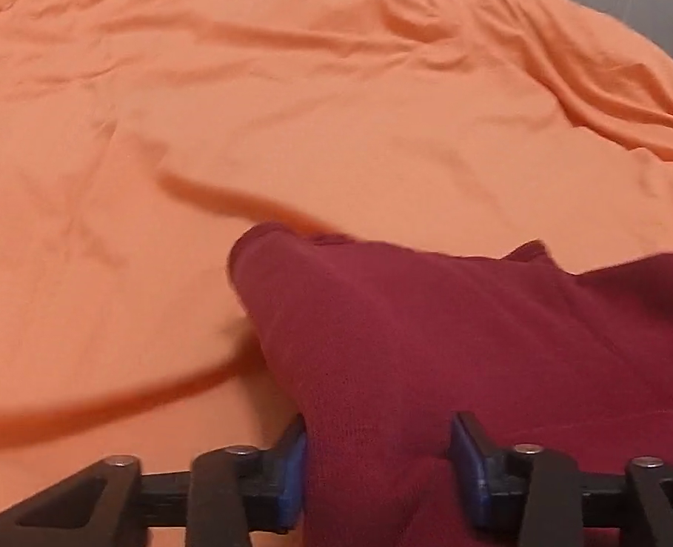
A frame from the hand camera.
(1) the point at x=229, y=429 vs the point at x=81, y=3, which is further away
Solution: the point at x=81, y=3
(2) What's the range from the camera to the point at x=503, y=15? Give it in centimeters.
Solution: approx. 75.7 cm
(3) Distance from the point at x=81, y=3 to the point at x=229, y=429? Give it in centimeters.
Solution: approx. 90.1 cm
(4) Is the point at x=480, y=222 more remote from the camera than the point at x=279, y=421?
Solution: yes
(5) What's the straight distance from the point at x=141, y=42 over to the point at x=503, y=15? Give it in centimeters.
Solution: approx. 53.3 cm
(6) the depth at the point at x=667, y=31? Give it in centimeters.
Solution: approx. 155.5 cm
(7) Give me the range from the camera to the point at x=141, y=42. Give it in centimeters.
Solution: approx. 67.9 cm
(8) Could you tell me how far apart the point at x=667, y=31 and the point at x=279, y=421 really are? Give it in centimeters.
Solution: approx. 199.8 cm
